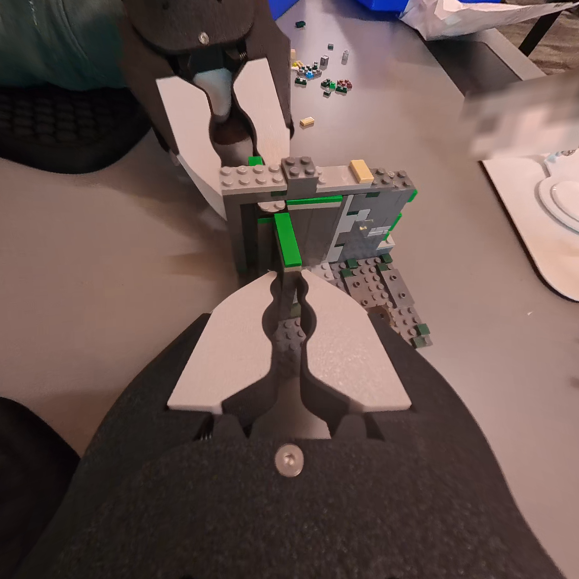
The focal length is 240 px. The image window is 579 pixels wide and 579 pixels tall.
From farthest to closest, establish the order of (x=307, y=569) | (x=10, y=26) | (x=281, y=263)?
(x=10, y=26) > (x=281, y=263) > (x=307, y=569)

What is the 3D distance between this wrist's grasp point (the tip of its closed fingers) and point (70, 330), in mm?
152

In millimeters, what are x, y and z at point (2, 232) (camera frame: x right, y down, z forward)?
(-223, -45, 189)

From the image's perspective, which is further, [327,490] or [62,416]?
[62,416]

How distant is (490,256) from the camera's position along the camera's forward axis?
228 millimetres

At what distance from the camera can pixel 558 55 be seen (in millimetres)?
2410

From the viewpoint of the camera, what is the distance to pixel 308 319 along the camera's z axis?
0.328ft

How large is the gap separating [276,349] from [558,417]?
7.97 inches

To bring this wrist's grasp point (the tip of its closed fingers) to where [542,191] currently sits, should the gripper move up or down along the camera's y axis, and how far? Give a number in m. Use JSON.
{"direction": "up", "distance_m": 0.098}

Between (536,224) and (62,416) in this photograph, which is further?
(536,224)

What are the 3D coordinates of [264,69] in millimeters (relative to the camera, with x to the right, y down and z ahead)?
(-16, -138, 152)

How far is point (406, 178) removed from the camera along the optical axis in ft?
0.483

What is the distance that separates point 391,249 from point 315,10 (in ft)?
1.752

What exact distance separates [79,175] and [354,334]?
280 mm

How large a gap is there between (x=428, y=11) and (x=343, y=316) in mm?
572

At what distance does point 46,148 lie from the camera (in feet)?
0.680

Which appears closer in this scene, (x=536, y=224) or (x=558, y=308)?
(x=558, y=308)

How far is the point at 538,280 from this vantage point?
0.221 m

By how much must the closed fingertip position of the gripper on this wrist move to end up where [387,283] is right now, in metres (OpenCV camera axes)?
(0.079, 0.003, 0.050)

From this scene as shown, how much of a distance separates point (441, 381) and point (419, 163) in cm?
28.9

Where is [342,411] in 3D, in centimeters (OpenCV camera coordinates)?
(1.4, 3.3, 6.6)

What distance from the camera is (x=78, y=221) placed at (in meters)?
0.200

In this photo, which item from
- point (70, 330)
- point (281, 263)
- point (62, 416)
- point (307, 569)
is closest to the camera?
point (307, 569)

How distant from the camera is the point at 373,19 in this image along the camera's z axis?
45.0 centimetres

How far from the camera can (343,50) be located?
0.385 m

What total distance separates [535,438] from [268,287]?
20.6cm

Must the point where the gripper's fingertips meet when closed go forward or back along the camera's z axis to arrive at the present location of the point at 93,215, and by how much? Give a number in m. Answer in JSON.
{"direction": "forward", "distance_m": 0.060}
